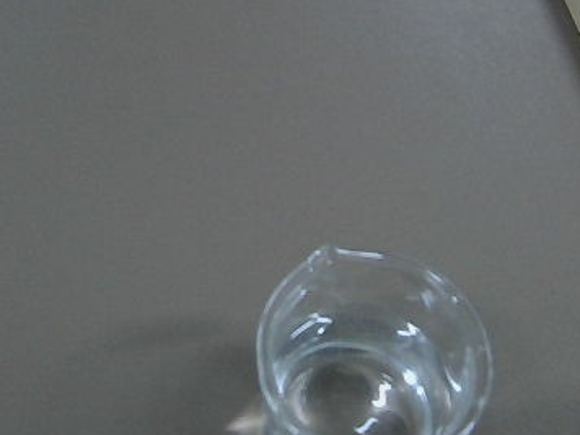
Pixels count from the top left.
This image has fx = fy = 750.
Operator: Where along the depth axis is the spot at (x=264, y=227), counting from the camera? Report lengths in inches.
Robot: 9.9in
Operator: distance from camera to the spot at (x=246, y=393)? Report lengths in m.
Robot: 0.219m
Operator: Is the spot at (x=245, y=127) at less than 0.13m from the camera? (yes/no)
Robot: No
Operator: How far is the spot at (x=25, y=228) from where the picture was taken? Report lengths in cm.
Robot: 24.5cm
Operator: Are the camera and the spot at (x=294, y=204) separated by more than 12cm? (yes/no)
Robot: Yes
